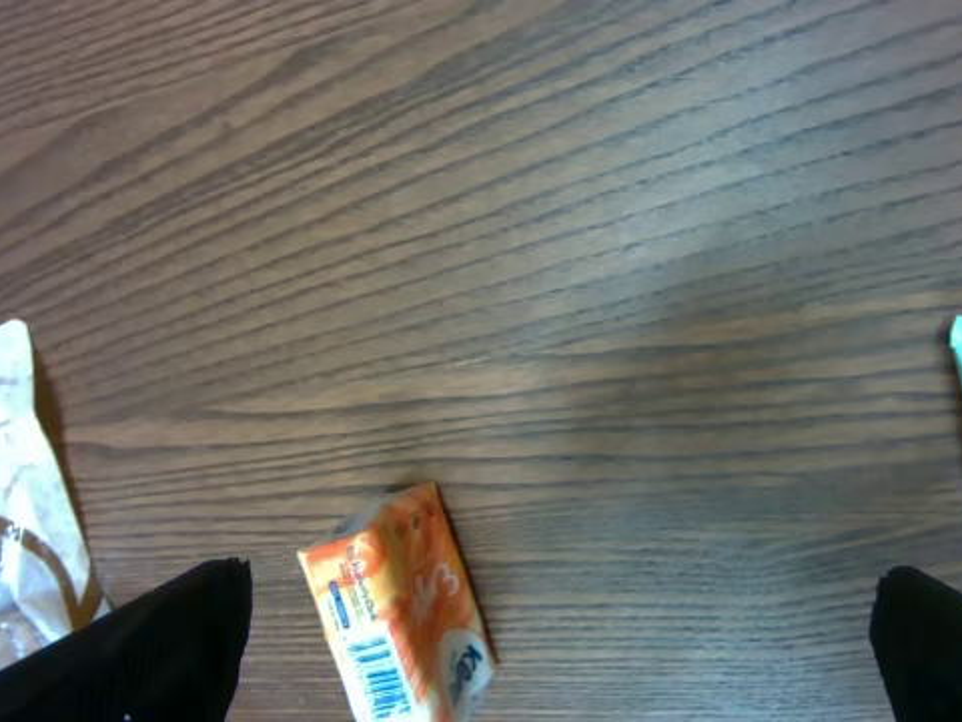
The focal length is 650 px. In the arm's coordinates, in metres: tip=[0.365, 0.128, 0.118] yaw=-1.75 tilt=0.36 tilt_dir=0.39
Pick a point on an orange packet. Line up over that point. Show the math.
Orange packet: pixel (391, 590)
Spot straight below the gripper: (641, 416)
Gap right in the picture ≈ -0.067 m
Gap up in the picture ≈ -0.045 m
Picture right, in the arm's axes = (cos(yaw), sin(yaw)) = (cos(-1.75), sin(-1.75)) = (-0.178, -0.984)
Picture up, in the arm's axes = (-sin(yaw), cos(yaw)) = (0.984, -0.178)
Move = gap right × picture right + gap up × picture up = -0.067 × (-0.178, -0.984) + (-0.045) × (0.984, -0.178) = (-0.032, 0.074) m
Target = tip + move = (0.365, 0.128) + (-0.032, 0.074) = (0.333, 0.202) m
Length of the move = √((-0.032)² + 0.074²) = 0.081 m
Lined up already (within 0.02 m)? 0.081 ≥ 0.02, so no
